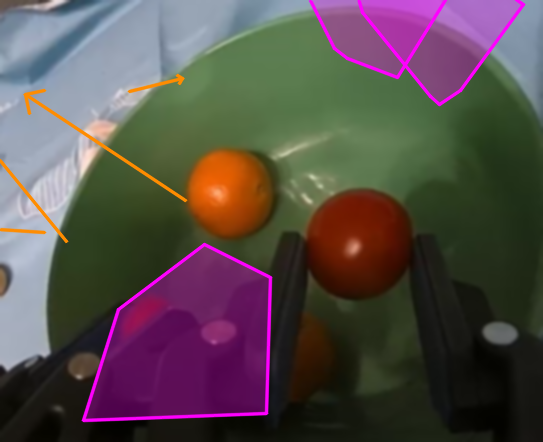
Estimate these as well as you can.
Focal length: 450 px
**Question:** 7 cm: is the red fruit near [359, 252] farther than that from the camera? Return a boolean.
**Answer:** True

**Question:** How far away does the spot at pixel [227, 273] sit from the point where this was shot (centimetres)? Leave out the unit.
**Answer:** 23.7

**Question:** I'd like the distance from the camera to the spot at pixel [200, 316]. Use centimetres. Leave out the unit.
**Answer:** 22.8

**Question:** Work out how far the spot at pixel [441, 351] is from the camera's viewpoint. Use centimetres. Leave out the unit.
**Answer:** 7.8

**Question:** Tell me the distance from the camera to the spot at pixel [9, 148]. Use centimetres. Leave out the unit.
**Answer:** 45.3

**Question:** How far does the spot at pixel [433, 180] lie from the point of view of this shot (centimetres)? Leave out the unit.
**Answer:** 20.1

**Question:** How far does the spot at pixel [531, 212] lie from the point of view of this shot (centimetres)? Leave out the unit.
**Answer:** 12.0

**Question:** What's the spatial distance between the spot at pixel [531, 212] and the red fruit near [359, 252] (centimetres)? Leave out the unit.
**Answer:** 5.8

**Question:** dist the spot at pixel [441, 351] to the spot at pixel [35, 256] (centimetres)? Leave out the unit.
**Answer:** 34.4

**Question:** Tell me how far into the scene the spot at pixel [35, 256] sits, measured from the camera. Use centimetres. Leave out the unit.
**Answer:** 33.7

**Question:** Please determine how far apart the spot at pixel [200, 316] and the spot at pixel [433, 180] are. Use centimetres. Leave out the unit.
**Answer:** 13.3

